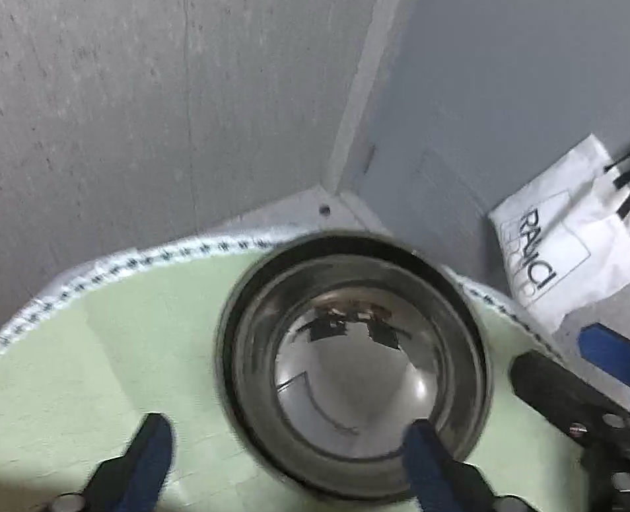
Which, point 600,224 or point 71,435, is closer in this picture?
point 71,435

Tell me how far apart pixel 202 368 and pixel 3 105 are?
70.1cm

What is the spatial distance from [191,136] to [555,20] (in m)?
0.87

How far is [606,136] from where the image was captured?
1.852ft

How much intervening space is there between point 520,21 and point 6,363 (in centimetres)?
87.3

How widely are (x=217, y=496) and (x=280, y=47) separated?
98.3 centimetres

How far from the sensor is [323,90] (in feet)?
3.78

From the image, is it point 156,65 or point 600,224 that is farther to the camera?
point 156,65

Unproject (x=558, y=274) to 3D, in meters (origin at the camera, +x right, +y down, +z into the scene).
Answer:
(0.408, 0.019, 0.601)

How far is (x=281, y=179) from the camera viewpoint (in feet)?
4.50

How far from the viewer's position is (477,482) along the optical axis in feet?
0.25

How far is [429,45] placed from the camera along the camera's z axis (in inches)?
31.81

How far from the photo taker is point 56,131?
0.70m

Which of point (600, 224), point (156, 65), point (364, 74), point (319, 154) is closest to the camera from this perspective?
point (600, 224)

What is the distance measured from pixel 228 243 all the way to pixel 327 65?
0.95 meters

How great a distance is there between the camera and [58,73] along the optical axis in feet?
2.00

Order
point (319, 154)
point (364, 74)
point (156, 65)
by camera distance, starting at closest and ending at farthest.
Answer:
point (156, 65) < point (364, 74) < point (319, 154)

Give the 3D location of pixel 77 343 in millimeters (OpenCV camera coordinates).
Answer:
(-154, 54, 230)

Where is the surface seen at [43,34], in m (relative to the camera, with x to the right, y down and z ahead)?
(-0.455, -0.408, 0.524)

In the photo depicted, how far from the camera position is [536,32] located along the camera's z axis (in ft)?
1.93

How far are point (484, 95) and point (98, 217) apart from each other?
0.97 m

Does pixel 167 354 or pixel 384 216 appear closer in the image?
pixel 167 354

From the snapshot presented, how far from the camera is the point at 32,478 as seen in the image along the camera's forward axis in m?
0.18
